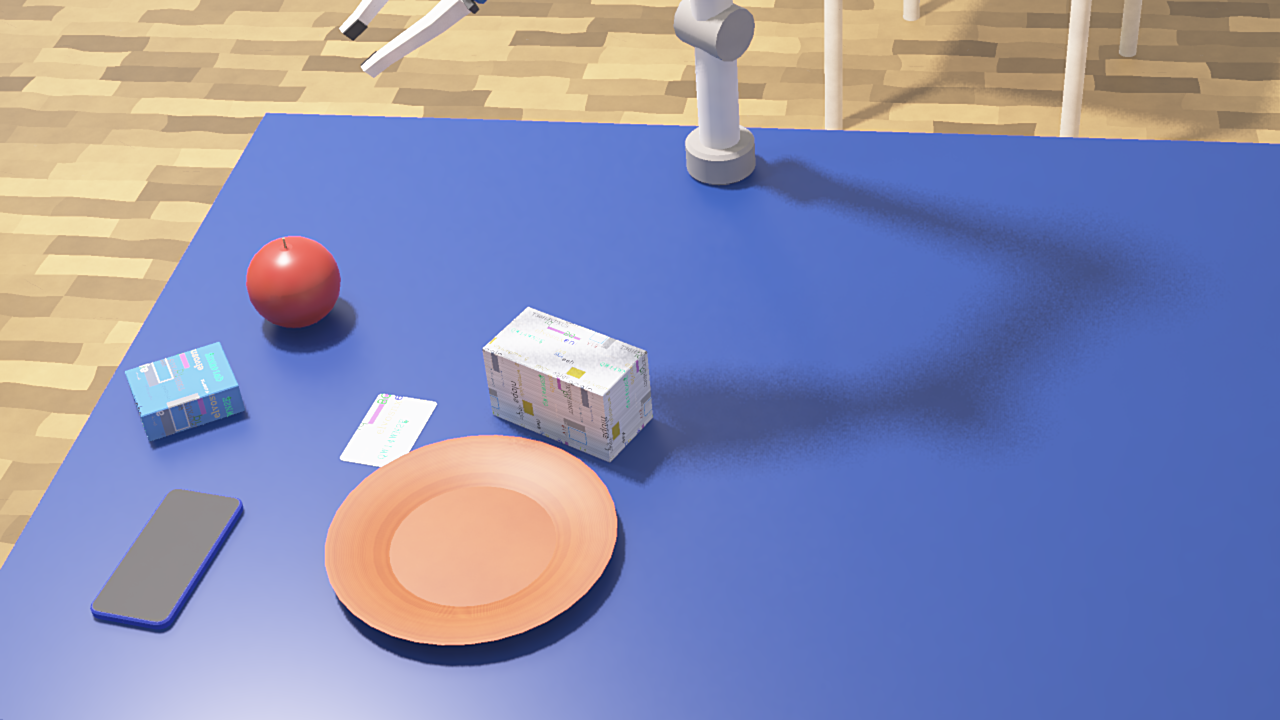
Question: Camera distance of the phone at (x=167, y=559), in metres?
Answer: 1.46 metres

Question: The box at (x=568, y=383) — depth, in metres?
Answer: 1.49 metres

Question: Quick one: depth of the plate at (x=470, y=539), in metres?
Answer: 1.46 metres

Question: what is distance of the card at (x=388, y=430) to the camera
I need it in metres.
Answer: 1.57 metres

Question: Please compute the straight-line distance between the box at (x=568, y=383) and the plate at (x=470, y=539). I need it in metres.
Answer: 0.15 metres

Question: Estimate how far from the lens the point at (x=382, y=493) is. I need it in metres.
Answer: 1.50 metres

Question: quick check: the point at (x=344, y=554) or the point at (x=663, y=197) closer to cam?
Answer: The point at (x=344, y=554)

